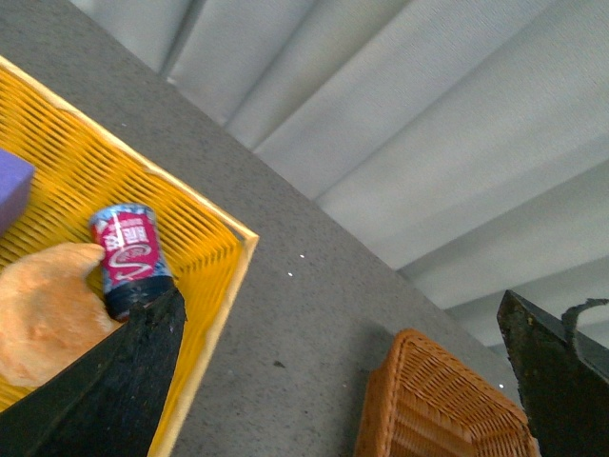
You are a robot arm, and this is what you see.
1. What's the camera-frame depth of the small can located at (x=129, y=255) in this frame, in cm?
Around 26.5 cm.
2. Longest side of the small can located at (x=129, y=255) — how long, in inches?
Approximately 2.9 in.
